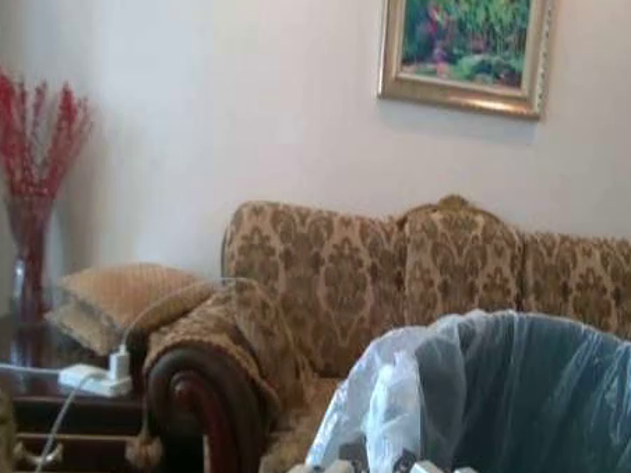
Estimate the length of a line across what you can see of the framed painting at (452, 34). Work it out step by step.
Physical span ≈ 79.4 cm
Edges: (384, 29), (547, 42)
Apparent span = √((547 - 384)² + (42 - 29)²) = 164 px
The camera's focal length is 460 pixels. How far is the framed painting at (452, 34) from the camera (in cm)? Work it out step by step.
Distance = focal length × physical span / apparent span = 460 × 79.4 / 164 = 222.7 cm
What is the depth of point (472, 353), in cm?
28.2
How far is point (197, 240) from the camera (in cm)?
209.7
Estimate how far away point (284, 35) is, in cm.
206.9
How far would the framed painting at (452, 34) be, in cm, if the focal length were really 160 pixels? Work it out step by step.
Distance = focal length × physical span / apparent span = 160 × 79.4 / 164 = 77.5 cm
